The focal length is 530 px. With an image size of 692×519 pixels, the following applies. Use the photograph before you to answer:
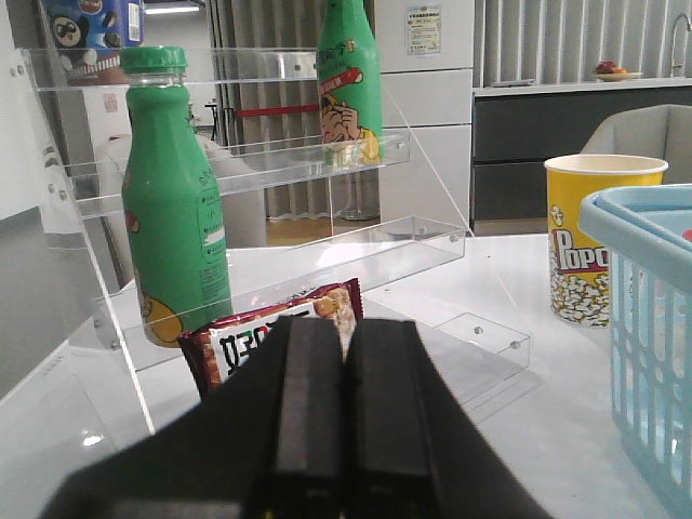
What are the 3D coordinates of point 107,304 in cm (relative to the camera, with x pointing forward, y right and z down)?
(34.2, -15.3, 4.4)

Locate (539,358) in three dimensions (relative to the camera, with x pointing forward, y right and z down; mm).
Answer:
(536, 193, 124)

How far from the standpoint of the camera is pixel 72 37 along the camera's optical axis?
44.1 centimetres

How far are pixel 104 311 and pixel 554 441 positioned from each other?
1.135ft

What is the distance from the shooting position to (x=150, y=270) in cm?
36.8

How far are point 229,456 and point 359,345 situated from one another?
0.04 metres

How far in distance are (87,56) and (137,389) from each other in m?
0.28

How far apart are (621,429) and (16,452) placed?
1.573 feet

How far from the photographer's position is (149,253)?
365 millimetres

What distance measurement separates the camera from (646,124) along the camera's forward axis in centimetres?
183.1

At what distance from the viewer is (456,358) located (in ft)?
1.78

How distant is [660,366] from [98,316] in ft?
1.23

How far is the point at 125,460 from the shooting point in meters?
0.06

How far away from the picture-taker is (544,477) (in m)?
0.38

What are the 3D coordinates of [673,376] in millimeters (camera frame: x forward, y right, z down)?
(317, 193, 84)

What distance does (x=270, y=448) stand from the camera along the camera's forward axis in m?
0.07

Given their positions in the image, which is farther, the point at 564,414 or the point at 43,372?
the point at 43,372

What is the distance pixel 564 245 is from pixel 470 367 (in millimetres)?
176

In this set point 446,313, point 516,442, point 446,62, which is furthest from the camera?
point 446,62

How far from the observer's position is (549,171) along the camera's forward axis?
0.59 meters

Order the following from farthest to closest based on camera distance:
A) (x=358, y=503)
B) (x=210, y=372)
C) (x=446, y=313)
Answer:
1. (x=446, y=313)
2. (x=210, y=372)
3. (x=358, y=503)

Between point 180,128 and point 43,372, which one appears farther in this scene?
point 43,372

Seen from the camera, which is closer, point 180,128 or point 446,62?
point 180,128
